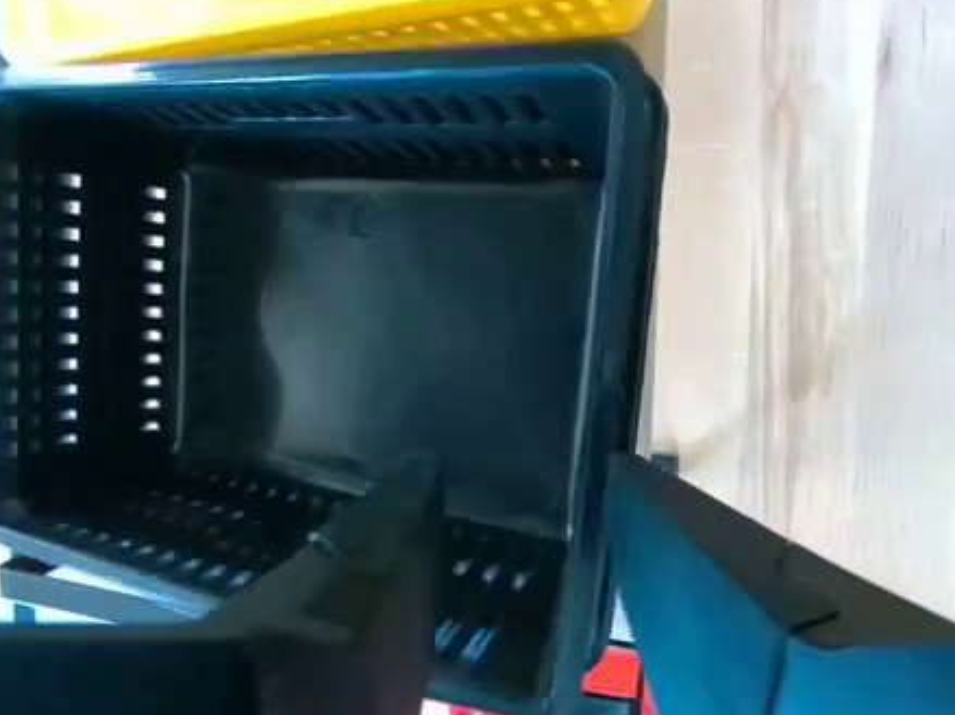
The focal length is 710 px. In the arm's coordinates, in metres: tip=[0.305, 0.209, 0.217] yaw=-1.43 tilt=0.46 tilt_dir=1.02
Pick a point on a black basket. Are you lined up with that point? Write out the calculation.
Black basket: pixel (318, 248)
Spot straight below the gripper: (679, 379)
Error right in the image ≈ -0.082 m
Error up in the image ≈ 0.046 m
Image right, in the arm's axes = (cos(yaw), sin(yaw)) = (cos(-1.43), sin(-1.43)) = (0.140, -0.990)
Image up, in the arm's axes = (-sin(yaw), cos(yaw)) = (0.990, 0.140)
Move = error right * image right + error up * image up = -0.082 * (0.140, -0.990) + 0.046 * (0.990, 0.140) = (0.034, 0.088) m
New position = tip + move = (0.305, 0.209) + (0.034, 0.088) = (0.339, 0.297) m
Length of the move = sqrt(0.034^2 + 0.088^2) = 0.094 m
Lined up (within 0.02 m)? 0.094 >= 0.02, so no
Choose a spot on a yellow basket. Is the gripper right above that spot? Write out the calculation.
Yellow basket: pixel (81, 14)
Spot straight below the gripper: (679, 379)
Error right in the image ≈ -0.123 m
Error up in the image ≈ 0.101 m
Image right, in the arm's axes = (cos(yaw), sin(yaw)) = (cos(-1.43), sin(-1.43)) = (0.140, -0.990)
Image up, in the arm's axes = (-sin(yaw), cos(yaw)) = (0.990, 0.140)
Move = error right * image right + error up * image up = -0.123 * (0.140, -0.990) + 0.101 * (0.990, 0.140) = (0.083, 0.136) m
New position = tip + move = (0.305, 0.209) + (0.083, 0.136) = (0.388, 0.345) m
Length of the move = sqrt(0.083^2 + 0.136^2) = 0.159 m
Lined up (within 0.02 m)? 0.159 >= 0.02, so no
